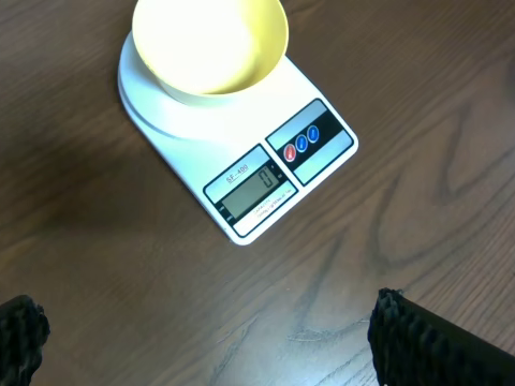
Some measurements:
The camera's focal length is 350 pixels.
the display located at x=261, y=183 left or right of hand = Right.
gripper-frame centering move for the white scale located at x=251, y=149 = Right 0.037 metres, down 0.029 metres.
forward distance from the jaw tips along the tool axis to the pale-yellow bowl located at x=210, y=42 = 0.264 metres.
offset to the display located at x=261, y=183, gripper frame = Right 0.045 metres, down 0.055 metres, forward 0.207 metres.
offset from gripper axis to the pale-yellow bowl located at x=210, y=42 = Right 0.001 metres, up 0.057 metres.
